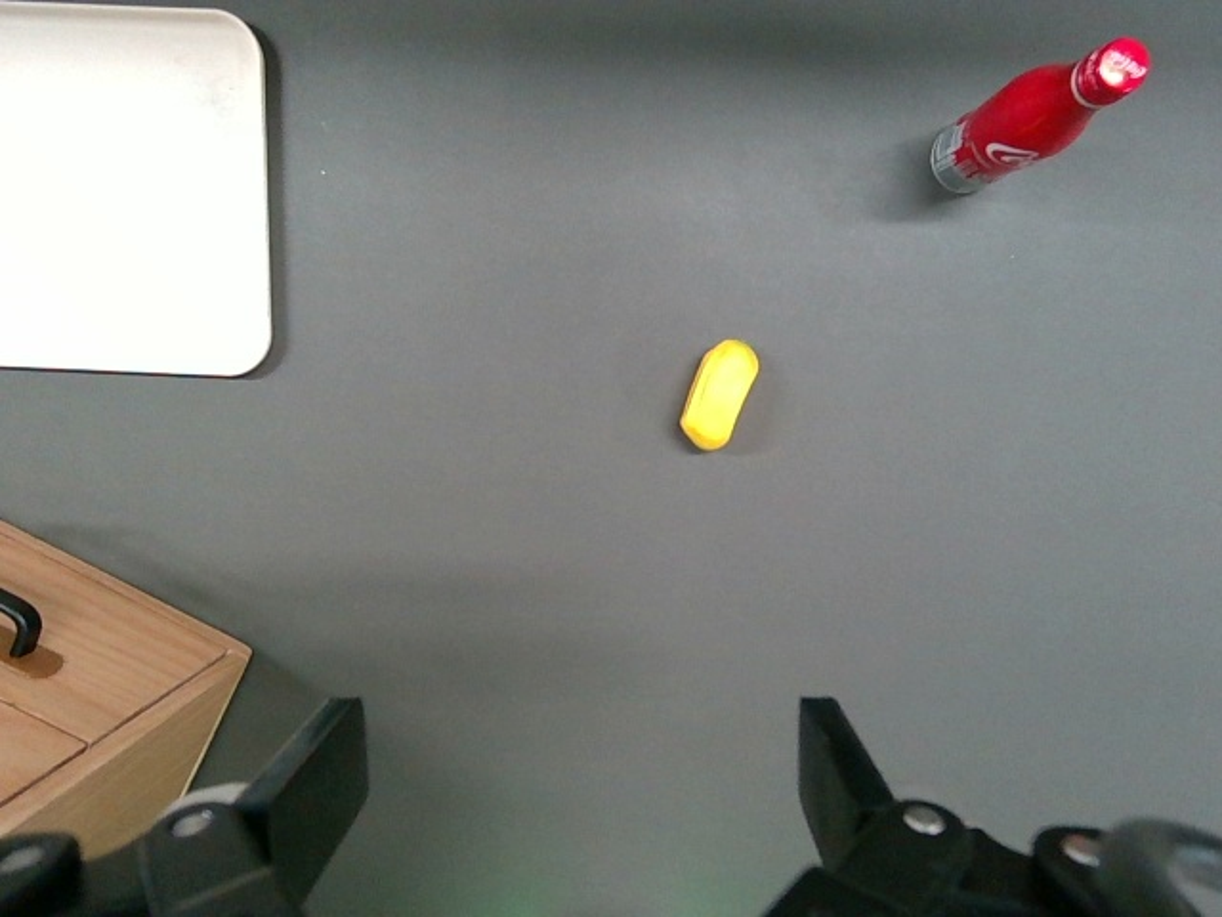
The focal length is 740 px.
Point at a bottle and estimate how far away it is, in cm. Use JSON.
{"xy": [1041, 109], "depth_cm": 41.4}
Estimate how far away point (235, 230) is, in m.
0.547
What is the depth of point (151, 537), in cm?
58.8
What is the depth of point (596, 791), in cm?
62.0
